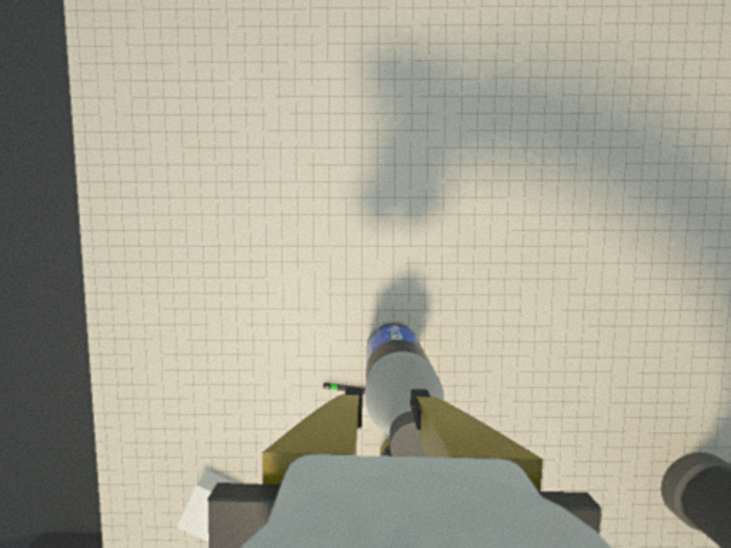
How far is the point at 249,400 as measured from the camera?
0.380 metres

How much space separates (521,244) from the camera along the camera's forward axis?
0.361 metres

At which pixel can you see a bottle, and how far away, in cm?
[396, 384], 21.8 cm

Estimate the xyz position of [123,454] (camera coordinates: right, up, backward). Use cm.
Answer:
(-30.5, -22.7, -38.8)

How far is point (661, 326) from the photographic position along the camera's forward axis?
36.7 cm

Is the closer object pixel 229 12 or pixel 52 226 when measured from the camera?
pixel 229 12

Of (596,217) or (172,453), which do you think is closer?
(596,217)

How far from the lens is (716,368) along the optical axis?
370 millimetres

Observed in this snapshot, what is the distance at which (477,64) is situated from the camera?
34.6 centimetres

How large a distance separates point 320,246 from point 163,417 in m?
0.291

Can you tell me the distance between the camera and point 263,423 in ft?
1.255

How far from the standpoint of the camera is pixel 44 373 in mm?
1009

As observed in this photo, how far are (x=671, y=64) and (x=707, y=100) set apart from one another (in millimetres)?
57

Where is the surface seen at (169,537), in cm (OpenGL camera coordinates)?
(-25.2, -33.9, -39.6)

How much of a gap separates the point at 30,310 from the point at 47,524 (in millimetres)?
740

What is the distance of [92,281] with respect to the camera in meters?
0.371

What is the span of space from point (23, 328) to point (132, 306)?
41.13 inches

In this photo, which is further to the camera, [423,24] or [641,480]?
[641,480]
